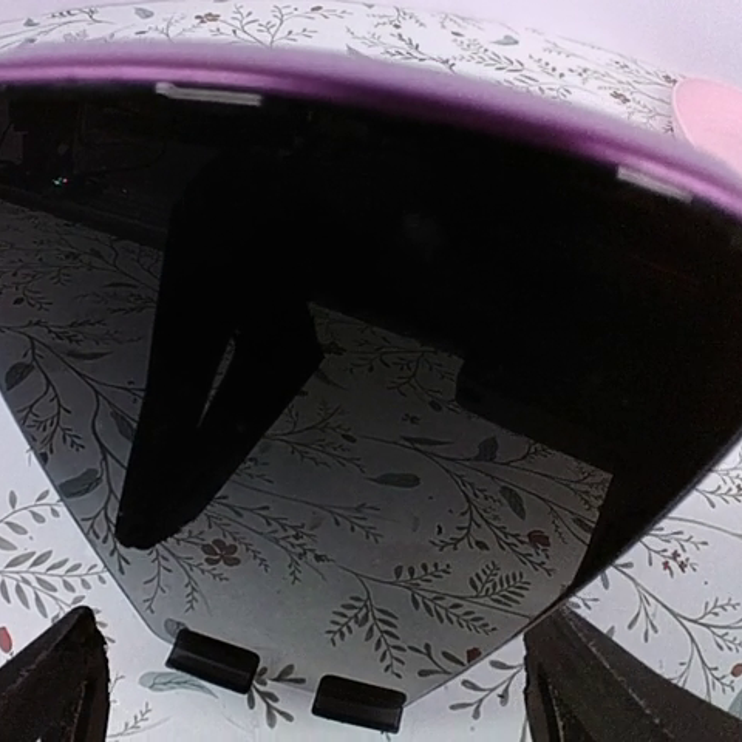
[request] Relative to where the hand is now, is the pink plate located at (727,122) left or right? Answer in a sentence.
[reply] Horizontally, the pink plate located at (727,122) is offset from the gripper to the right.
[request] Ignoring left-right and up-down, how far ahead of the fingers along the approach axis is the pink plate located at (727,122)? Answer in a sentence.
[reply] In the pointing direction, the distance still to close between the jaws and the pink plate located at (727,122) is 0.258 m.
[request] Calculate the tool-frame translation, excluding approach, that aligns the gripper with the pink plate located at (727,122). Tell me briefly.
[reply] Shift 0.307 m right and 0.135 m up.
